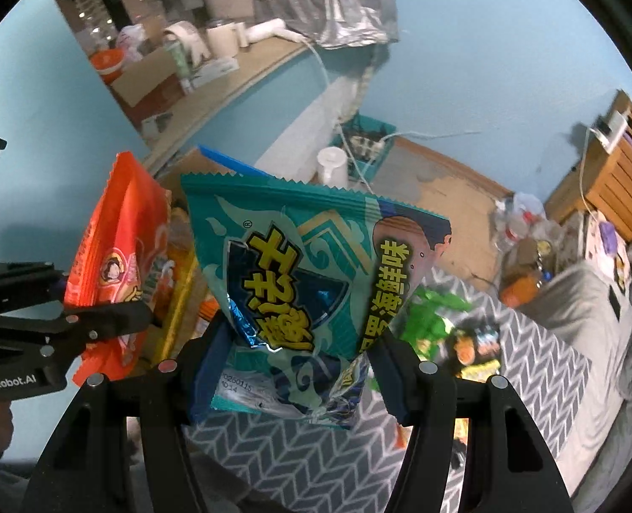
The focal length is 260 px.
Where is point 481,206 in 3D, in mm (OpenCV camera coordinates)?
(885, -258, 1165)

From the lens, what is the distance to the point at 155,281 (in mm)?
131

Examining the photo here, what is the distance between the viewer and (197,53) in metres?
0.579

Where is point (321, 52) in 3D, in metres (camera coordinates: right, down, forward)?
(0.035, -0.776, 0.772)

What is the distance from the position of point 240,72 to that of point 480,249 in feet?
4.005

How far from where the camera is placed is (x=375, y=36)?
614mm

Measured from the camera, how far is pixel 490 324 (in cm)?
29.9

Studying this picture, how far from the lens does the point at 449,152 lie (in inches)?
46.68

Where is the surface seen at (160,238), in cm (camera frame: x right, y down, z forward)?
(-8.9, -1.0, 13.0)

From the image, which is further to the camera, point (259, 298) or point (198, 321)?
point (198, 321)

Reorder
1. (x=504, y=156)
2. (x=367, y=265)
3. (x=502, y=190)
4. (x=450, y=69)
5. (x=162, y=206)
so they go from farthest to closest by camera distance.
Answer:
(x=502, y=190) → (x=504, y=156) → (x=450, y=69) → (x=162, y=206) → (x=367, y=265)

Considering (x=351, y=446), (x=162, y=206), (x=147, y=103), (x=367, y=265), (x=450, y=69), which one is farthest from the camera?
(x=450, y=69)

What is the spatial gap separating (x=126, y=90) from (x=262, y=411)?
0.641m

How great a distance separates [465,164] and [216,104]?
126.2 centimetres

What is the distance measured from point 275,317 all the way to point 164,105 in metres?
0.687

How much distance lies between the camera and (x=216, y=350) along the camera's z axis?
0.089 metres

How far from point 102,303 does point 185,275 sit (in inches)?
8.70

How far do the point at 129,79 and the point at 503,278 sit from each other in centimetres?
150.2

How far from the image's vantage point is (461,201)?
1187 millimetres

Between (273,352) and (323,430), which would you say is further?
(323,430)

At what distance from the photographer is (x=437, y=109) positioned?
101.8cm

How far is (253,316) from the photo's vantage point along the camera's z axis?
3.73 inches

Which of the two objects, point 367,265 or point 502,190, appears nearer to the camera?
point 367,265
